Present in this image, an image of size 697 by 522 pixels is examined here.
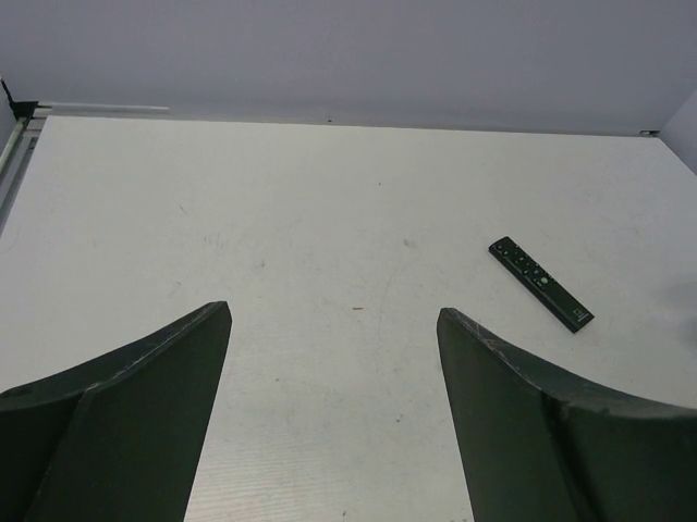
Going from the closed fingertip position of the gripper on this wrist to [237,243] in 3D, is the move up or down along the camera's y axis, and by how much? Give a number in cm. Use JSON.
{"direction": "up", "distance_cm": 4.5}

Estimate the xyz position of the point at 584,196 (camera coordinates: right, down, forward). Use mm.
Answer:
(387, -114, 691)

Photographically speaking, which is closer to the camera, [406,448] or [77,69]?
[406,448]

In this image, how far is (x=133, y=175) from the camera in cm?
56.1

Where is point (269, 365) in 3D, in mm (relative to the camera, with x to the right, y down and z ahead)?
(-77, 101, 432)

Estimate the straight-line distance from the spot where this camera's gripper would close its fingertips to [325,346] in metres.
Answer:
0.314

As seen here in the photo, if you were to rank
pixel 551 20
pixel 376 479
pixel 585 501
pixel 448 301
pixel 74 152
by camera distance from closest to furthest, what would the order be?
pixel 585 501, pixel 376 479, pixel 448 301, pixel 74 152, pixel 551 20

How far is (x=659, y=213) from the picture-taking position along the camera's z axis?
696 millimetres

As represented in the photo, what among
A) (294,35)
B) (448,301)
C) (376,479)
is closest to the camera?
(376,479)

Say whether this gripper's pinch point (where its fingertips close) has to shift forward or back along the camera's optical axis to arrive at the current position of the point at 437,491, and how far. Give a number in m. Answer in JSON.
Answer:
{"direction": "forward", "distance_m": 0.235}

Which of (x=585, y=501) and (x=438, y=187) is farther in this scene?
(x=438, y=187)

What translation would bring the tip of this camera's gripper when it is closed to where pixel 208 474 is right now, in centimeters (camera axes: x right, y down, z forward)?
(-11.3, 16.2, 21.4)

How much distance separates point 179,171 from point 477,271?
42.1 cm

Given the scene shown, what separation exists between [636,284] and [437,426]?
0.379 meters

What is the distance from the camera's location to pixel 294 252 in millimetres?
526

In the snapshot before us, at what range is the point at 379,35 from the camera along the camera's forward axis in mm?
633

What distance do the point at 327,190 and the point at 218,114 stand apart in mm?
244

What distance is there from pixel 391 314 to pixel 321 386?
0.119m

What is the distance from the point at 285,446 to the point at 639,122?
932 millimetres

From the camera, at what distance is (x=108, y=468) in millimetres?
76

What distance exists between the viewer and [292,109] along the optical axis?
0.711 metres

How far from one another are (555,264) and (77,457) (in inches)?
24.19

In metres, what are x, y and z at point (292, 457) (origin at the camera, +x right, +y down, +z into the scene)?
(-0.048, 0.172, 0.383)

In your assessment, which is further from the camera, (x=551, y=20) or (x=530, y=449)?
(x=551, y=20)

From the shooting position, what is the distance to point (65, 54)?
0.585 meters

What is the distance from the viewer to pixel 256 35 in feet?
1.986

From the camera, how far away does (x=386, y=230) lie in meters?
0.574
